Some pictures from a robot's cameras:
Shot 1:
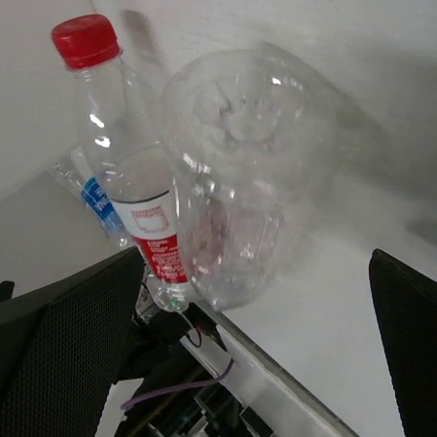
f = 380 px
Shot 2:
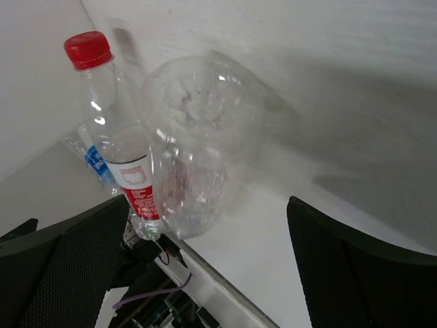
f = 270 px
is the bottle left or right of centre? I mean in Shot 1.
left
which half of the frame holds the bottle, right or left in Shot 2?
left
